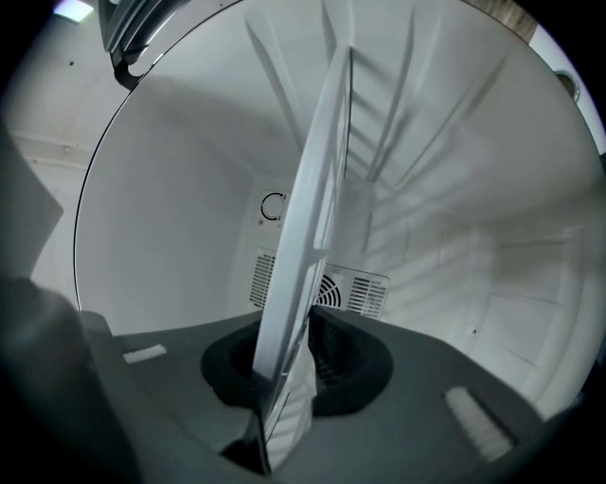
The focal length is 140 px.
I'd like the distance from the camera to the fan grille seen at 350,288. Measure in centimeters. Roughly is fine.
20 centimeters.
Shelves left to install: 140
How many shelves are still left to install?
140 shelves
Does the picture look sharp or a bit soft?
A bit soft
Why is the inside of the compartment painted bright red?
It isn't red; the inside of the compartment is white or pale grey.
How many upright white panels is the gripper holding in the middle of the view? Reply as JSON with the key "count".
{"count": 1}
